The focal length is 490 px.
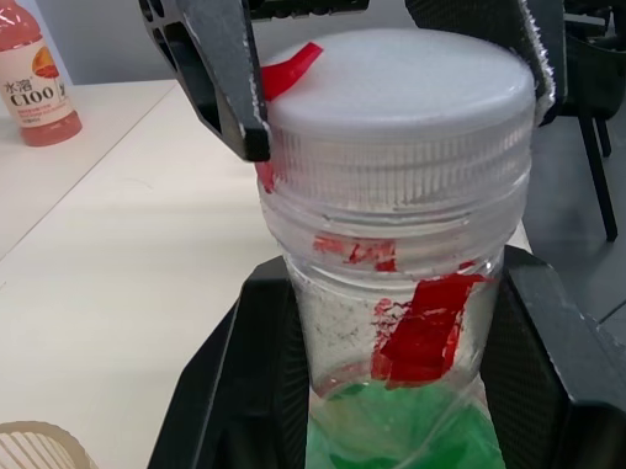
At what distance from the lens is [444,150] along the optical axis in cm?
5.3

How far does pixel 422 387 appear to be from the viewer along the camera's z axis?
2.94 inches

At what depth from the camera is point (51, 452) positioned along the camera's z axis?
14.8 centimetres

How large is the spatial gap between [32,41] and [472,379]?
0.570m

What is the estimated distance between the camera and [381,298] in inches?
2.48

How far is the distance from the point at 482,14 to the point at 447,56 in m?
0.015

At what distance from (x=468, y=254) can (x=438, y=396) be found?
3.2 cm

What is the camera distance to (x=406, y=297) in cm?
6.2

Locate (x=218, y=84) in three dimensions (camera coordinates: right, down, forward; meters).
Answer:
(-0.012, -0.019, 0.061)

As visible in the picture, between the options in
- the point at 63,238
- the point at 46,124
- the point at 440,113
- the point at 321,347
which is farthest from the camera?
the point at 46,124

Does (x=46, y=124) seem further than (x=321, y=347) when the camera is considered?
Yes

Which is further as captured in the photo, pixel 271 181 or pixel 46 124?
pixel 46 124

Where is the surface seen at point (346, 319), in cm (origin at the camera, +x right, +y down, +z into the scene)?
(0.5, 1.2, 6.7)

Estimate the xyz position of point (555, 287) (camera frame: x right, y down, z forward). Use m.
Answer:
(0.034, 0.007, 0.067)

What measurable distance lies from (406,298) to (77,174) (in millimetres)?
484

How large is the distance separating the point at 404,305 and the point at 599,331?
0.084 ft

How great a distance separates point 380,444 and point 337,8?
108 mm

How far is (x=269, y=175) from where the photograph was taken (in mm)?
64

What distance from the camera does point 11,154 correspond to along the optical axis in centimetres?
53.0

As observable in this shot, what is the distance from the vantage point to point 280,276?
0.075m

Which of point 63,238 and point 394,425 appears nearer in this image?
point 394,425

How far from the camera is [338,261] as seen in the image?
61mm

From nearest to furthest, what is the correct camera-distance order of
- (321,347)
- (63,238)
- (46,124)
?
(321,347), (63,238), (46,124)
